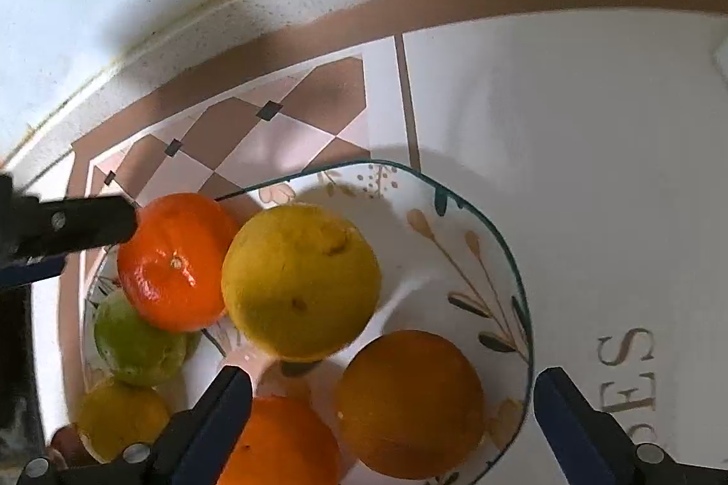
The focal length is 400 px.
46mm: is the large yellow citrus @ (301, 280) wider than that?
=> yes
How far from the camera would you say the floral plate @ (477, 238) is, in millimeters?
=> 149
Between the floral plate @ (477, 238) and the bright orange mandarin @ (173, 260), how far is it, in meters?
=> 0.122
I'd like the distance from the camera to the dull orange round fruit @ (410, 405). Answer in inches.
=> 4.5
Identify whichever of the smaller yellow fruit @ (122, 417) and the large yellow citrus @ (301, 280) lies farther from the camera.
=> smaller yellow fruit
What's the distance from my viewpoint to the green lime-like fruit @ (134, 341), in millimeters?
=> 161
